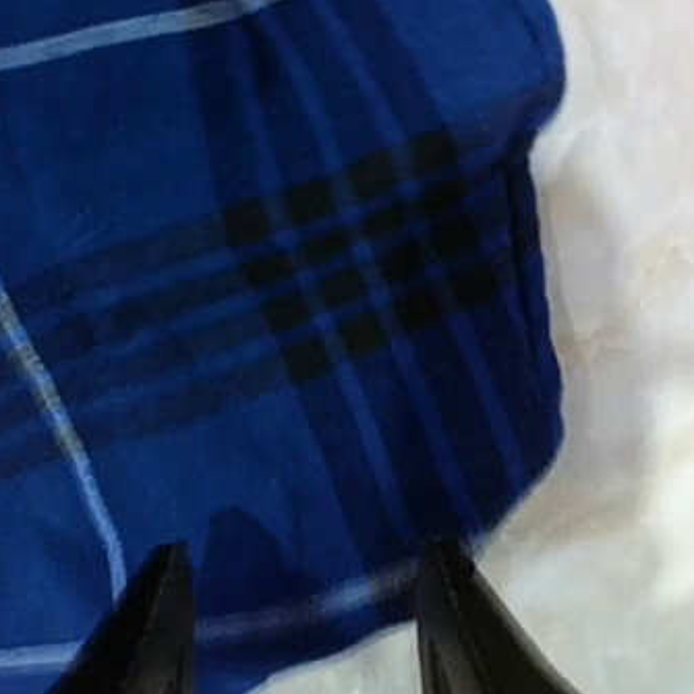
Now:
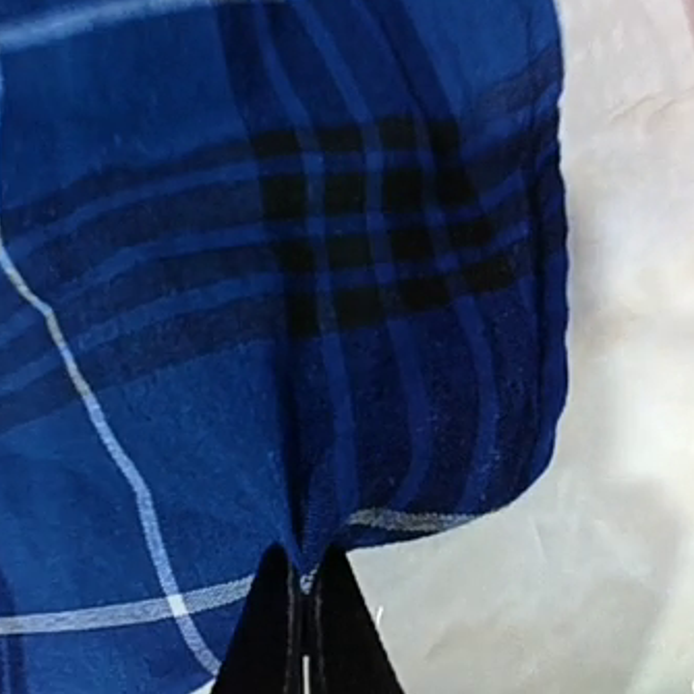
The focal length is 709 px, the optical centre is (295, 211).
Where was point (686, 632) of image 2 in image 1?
out of view
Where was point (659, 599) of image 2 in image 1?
out of view
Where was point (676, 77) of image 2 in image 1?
out of view
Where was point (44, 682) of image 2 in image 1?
out of view
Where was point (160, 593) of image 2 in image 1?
out of view
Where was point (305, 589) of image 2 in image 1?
on the gripper
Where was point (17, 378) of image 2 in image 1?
out of view
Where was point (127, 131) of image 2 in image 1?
[89, 207]
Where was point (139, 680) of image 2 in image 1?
out of view
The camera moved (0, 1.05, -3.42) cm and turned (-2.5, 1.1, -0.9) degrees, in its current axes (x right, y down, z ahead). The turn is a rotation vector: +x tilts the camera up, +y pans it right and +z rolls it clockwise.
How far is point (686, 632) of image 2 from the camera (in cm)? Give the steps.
Same point in image 1: out of view, so can't triangulate
Depth ≈ 15.5 cm
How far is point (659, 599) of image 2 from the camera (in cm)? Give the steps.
Same point in image 1: out of view, so can't triangulate
Depth ≈ 15.5 cm
